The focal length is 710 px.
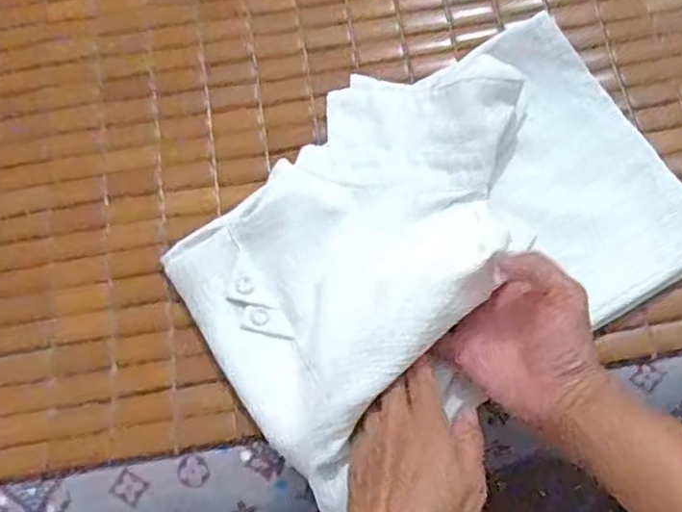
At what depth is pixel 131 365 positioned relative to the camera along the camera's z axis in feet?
1.720

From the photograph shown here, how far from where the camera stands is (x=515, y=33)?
55.0cm

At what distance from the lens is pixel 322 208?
51.3 cm

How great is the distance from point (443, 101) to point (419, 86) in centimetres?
3.8

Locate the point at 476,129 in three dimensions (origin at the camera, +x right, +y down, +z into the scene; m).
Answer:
(0.098, -0.091, 0.509)

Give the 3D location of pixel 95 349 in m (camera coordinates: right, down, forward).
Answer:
(-0.171, 0.067, 0.530)

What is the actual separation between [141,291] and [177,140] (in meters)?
0.124

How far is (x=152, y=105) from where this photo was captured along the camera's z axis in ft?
1.951

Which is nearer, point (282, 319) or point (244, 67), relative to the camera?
point (282, 319)

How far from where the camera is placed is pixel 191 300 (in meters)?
0.513

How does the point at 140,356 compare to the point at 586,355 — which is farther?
the point at 140,356

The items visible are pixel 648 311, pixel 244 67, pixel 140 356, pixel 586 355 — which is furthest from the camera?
pixel 244 67

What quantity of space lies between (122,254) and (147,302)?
0.143 feet

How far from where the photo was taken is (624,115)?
54.0 centimetres

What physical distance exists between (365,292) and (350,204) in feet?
0.218

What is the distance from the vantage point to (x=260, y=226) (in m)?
0.511

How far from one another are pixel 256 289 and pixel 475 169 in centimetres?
17.7

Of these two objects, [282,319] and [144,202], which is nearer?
[282,319]

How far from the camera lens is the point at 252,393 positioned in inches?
19.02

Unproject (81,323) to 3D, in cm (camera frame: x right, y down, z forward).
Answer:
(-18.3, 4.9, 53.9)

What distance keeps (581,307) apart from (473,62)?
23.3 cm

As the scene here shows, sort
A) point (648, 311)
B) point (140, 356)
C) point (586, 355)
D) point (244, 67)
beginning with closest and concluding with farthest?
point (586, 355), point (648, 311), point (140, 356), point (244, 67)

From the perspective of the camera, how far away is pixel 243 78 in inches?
23.68
